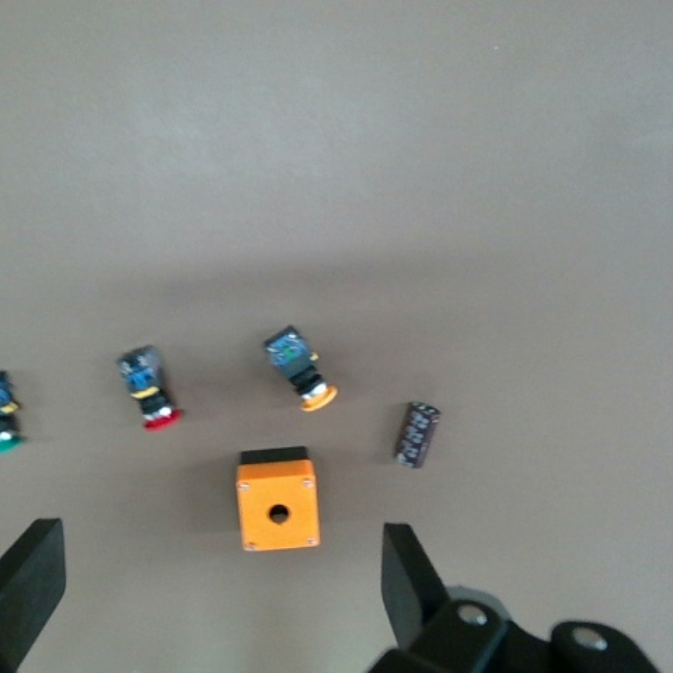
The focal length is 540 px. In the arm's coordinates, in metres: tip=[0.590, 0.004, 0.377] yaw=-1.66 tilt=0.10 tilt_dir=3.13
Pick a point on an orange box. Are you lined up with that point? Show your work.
Orange box: pixel (275, 477)
Going straight down, the gripper lands at: (245, 315)
Error right in the image ≈ 0.026 m
Error up in the image ≈ -0.146 m
Image right, in the arm's axes = (cos(yaw), sin(yaw)) = (cos(-1.66), sin(-1.66)) = (-0.089, -0.996)
Image up, in the arm's axes = (-sin(yaw), cos(yaw)) = (0.996, -0.089)
Move = error right × image right + error up × image up = 0.026 × (-0.089, -0.996) + (-0.146) × (0.996, -0.089) = (-0.148, -0.013) m
New position = tip + move = (0.590, 0.004) + (-0.148, -0.013) = (0.442, -0.009) m
Length of the move = √((-0.148)² + (-0.013)²) = 0.149 m
Lined up (within 0.02 m)? 0.149 ≥ 0.02, so no
